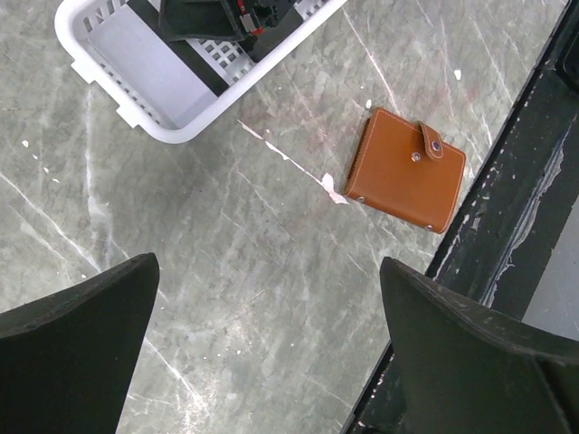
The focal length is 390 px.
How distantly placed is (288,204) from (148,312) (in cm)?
18.8

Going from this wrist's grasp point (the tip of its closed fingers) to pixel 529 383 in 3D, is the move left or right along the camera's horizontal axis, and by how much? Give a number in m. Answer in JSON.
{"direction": "right", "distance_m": 0.045}

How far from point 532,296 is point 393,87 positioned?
26.0 cm

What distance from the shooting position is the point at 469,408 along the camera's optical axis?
79mm

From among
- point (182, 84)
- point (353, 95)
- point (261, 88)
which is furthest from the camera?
point (353, 95)

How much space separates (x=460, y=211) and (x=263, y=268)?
206 millimetres

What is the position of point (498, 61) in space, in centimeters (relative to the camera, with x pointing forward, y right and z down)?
(39.5, 21.1, -15.8)

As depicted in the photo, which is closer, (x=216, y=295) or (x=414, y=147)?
(x=216, y=295)

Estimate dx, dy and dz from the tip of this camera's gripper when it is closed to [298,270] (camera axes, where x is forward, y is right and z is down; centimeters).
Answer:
(17.1, 1.5, 2.6)

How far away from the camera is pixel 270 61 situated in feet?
0.88

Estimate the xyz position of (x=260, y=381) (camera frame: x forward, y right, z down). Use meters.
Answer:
(0.308, -0.023, 0.130)

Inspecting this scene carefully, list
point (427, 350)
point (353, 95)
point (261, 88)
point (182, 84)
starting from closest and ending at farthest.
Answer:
point (427, 350)
point (182, 84)
point (261, 88)
point (353, 95)

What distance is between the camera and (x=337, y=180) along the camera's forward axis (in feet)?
1.09

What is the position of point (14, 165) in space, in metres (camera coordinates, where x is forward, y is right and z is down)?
(0.250, -0.180, -0.033)

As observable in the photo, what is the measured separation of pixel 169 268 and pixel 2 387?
221mm

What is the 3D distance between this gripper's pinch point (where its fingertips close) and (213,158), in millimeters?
167

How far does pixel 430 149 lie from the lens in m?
0.34

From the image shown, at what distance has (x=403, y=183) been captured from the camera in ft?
1.11

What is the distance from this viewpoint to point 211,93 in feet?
0.92

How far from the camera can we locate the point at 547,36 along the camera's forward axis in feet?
1.38

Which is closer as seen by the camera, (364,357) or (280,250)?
(280,250)

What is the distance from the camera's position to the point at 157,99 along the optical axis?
26.8 cm

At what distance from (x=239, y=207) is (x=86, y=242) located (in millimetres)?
110

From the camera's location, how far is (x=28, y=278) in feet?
0.83

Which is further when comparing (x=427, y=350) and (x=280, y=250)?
(x=280, y=250)

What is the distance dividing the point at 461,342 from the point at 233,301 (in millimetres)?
235

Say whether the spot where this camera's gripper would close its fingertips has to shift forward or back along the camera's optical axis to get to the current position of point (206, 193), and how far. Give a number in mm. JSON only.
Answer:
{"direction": "forward", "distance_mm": 145}
